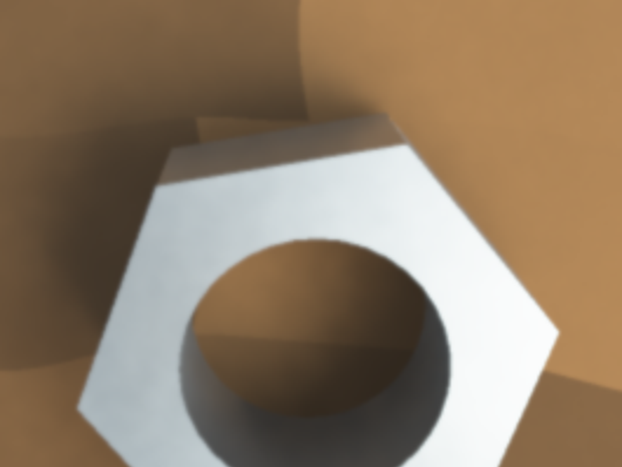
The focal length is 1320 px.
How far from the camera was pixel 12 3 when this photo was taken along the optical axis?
5.19 inches

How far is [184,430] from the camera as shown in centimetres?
12.1

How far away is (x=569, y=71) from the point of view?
0.444 feet

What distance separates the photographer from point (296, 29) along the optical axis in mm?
133

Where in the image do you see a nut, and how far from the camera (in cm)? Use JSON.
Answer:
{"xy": [355, 456], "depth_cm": 13.1}
